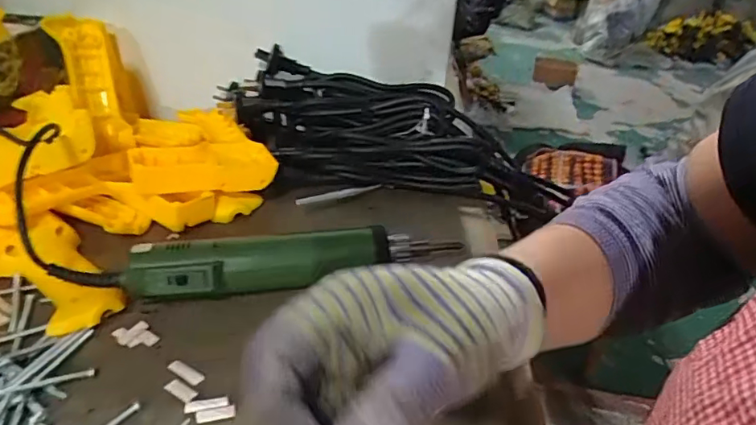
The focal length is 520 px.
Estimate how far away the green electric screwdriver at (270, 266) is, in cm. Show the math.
Edge pixels: (121, 274), (461, 248)
Real span parallel to the image plane ≈ 25.3 cm
Span in pixels = √((461 - 121)² + (274 - 248)²) = 341 px
Depth = focal length · real span / span in pixels = 520 · 25.3 / 341 = 38.6 cm
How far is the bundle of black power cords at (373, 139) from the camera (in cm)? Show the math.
Edge pixels: (215, 96), (551, 182)
Real span parallel to the image plane ≈ 36.1 cm
Span in pixels = √((551 - 215)² + (182 - 96)²) = 347 px
Depth = focal length · real span / span in pixels = 520 · 36.1 / 347 = 54.1 cm
